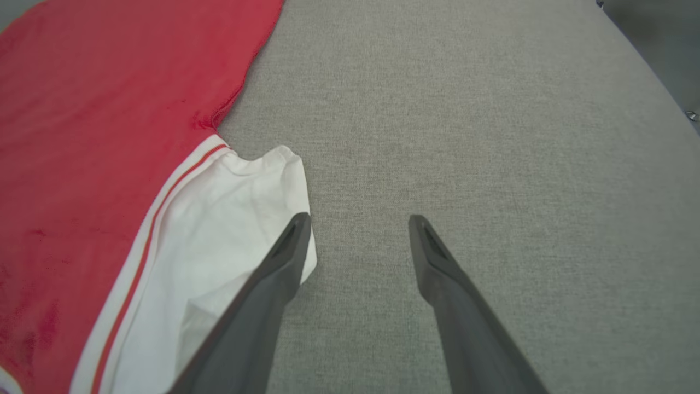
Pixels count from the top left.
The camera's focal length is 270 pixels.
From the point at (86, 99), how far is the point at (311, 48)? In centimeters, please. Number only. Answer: 18
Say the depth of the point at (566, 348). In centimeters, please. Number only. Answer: 13
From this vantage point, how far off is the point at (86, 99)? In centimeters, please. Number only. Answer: 20
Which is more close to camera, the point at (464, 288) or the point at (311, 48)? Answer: point at (464, 288)
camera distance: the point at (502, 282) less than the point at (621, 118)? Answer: yes
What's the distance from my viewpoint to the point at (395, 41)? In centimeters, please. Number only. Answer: 23
